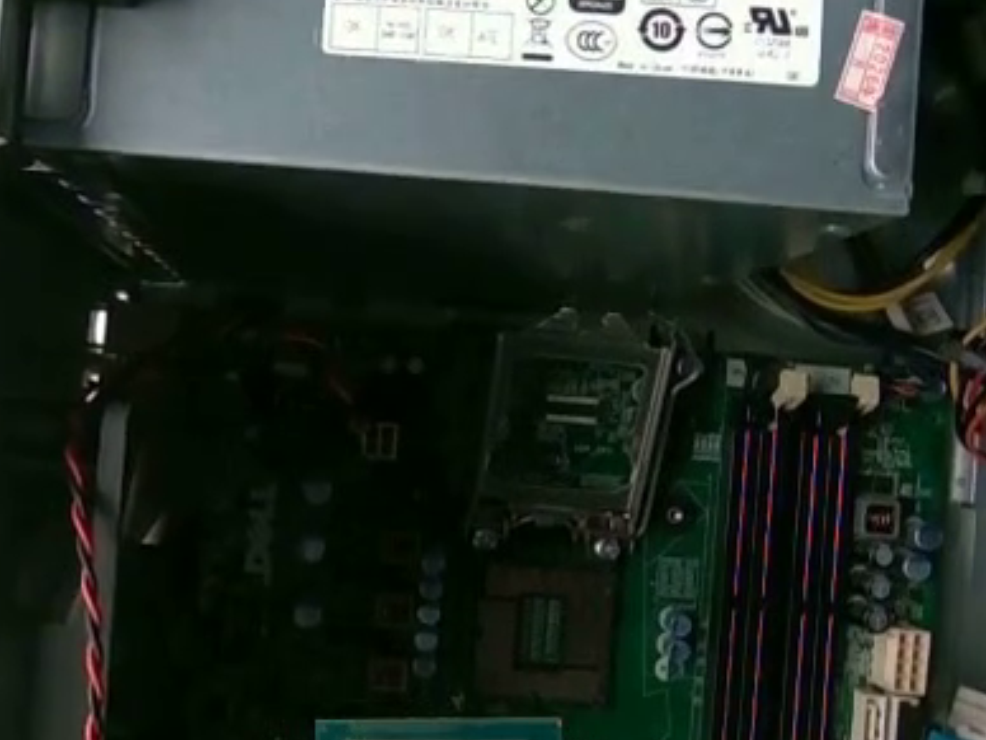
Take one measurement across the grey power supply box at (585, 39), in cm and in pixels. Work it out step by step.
True size ≈ 12.8 cm
Endpoints: (92, 39), (918, 39)
Size in the image = 918 − 92 = 826 px
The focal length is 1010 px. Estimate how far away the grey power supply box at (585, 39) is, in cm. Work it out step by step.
Depth = focal length × true size ÷ size in the image = 1010 × 12.8 ÷ 826 = 15.7 cm
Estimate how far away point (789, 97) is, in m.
0.15
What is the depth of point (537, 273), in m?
0.23
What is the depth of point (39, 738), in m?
0.15
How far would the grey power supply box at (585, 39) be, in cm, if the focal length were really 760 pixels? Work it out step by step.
Depth = focal length × true size ÷ size in the image = 760 × 12.8 ÷ 826 = 11.8 cm
